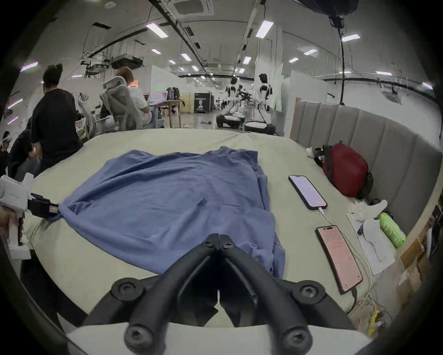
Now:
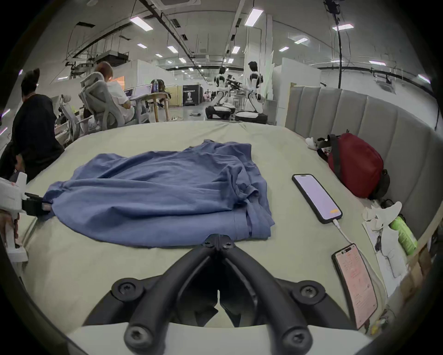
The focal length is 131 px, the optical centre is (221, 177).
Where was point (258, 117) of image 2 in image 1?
[266, 127]
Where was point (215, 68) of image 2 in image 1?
[226, 77]
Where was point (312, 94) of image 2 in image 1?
[314, 109]
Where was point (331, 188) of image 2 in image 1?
[321, 187]
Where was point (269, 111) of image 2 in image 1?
[277, 121]
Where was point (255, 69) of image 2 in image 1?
[265, 81]
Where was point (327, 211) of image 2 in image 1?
[314, 202]
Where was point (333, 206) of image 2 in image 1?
[320, 199]
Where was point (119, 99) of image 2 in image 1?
[139, 103]
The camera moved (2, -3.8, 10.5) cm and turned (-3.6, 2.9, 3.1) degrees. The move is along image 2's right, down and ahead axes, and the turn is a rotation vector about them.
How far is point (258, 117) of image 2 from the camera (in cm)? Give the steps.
Match in image 1: (266, 127)
Lens distortion: too large to triangulate
Depth ~ 253.1 cm
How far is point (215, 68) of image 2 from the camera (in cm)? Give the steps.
Match in image 1: (226, 77)
Lens distortion: too large to triangulate
Depth ~ 505.7 cm
